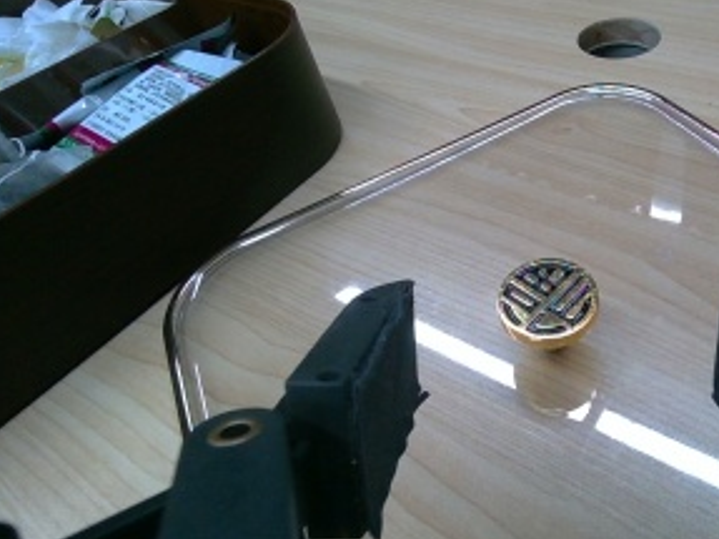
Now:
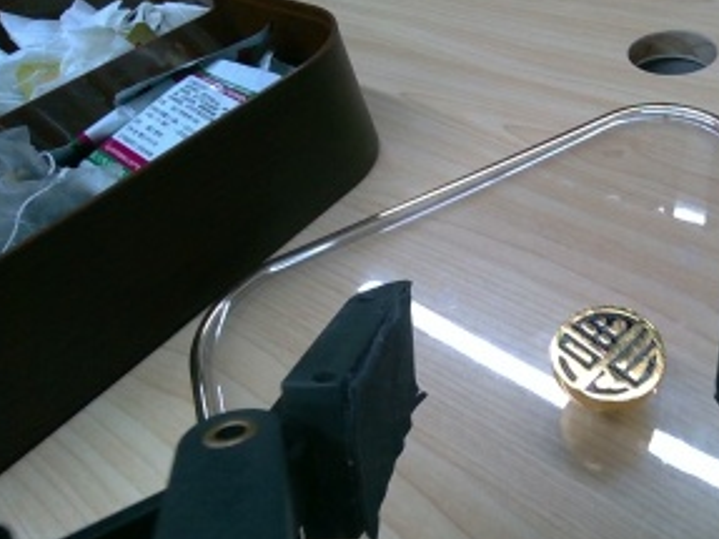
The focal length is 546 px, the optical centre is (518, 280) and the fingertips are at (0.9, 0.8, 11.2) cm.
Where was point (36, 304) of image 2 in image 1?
[11, 277]
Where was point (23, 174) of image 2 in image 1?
out of view
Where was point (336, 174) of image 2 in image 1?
[301, 156]
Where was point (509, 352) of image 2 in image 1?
[465, 310]
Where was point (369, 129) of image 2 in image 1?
[331, 112]
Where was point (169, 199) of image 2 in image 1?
[136, 177]
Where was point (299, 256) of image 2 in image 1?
[266, 233]
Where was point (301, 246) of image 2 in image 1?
[268, 224]
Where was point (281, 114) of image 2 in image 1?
[244, 98]
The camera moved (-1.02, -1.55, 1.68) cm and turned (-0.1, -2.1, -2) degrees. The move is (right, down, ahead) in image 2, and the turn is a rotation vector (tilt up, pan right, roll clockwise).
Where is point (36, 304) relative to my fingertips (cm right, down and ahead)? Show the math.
Match in image 1: (11, 277)
Lens distortion: small
With the camera's turn undone = (11, 277) rotated by (0.1, 2.1, 2) degrees = (47, 259)
Shift in y = 259 - 304 = -45 px
Pixels from centre = 259 - 280 = -21 px
Depth = (focal length * move down - pixels from centre * move ahead) / shift = (546 * (-1.55) - (-21) * 1.68) / (-45) = (-846.3 - (-35.28)) / (-45) = -811.02 / (-45) = 18.0 cm
Right of the camera ~ -16.1 cm
Down from the camera ~ 0.8 cm
From the fingertips = (right, down, depth) - fingertips = (-16.1, 0.8, 18.0) - (0.9, 0.8, 11.2) = (-17.0, 0.0, 6.8) cm
Between the fingers? no
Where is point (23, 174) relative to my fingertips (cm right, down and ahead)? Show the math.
Match in image 1: out of view, so can't triangulate
Estimated depth ~ 20.7 cm
Right of the camera ~ -19.0 cm
Down from the camera ~ -4.1 cm
From the fingertips = (right, down, depth) - fingertips = (-19.0, -4.1, 20.7) - (0.9, 0.8, 11.2) = (-19.9, -4.9, 9.5) cm
Between the fingers? no
